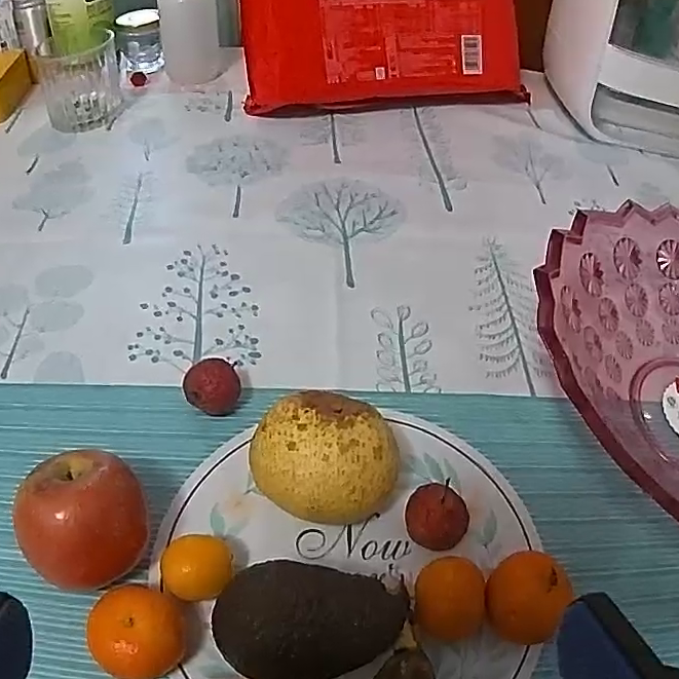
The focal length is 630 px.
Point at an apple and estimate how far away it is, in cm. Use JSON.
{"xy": [80, 518], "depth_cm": 26.9}
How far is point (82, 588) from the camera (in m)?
0.282
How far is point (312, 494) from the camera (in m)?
0.287
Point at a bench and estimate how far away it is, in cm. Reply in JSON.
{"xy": [84, 209], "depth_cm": 47.2}
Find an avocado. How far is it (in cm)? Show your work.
Position in the image: (302, 625)
Endpoints: (212, 611), (395, 643)
Size in the image = √((395 − 212)² + (643 − 611)²) = 186 px
Real size ≈ 8.0 cm
Distance = focal length × real size / size in the image = 630 × 8.0 / 186 = 27.1 cm
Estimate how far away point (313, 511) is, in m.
0.293
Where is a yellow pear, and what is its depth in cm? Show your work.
Position in the image: (322, 454)
Endpoints: (251, 438), (398, 478)
Size in the image = √((398 − 251)² + (478 − 438)²) = 152 px
Real size ≈ 7.2 cm
Distance = focal length × real size / size in the image = 630 × 7.2 / 152 = 29.8 cm
